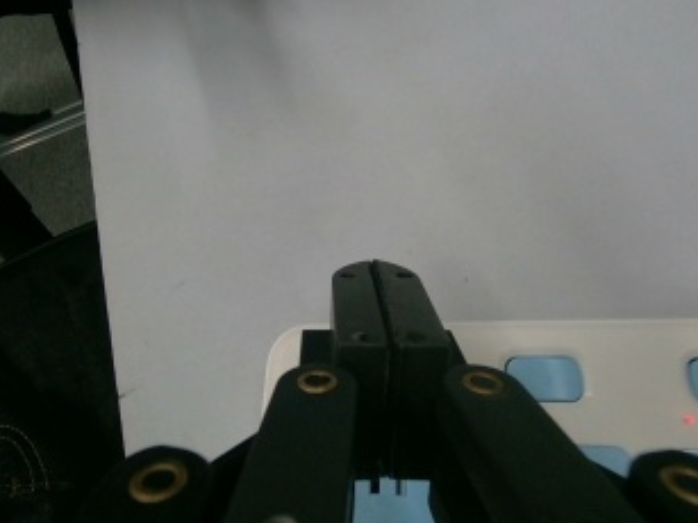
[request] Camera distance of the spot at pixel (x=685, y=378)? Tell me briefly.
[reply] It's about 123mm away.
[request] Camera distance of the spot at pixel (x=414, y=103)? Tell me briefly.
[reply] It's about 209mm away.
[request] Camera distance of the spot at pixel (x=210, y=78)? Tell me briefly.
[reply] It's about 239mm away.
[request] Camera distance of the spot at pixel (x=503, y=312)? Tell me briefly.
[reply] It's about 166mm away.
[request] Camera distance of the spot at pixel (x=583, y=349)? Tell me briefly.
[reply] It's about 130mm away.
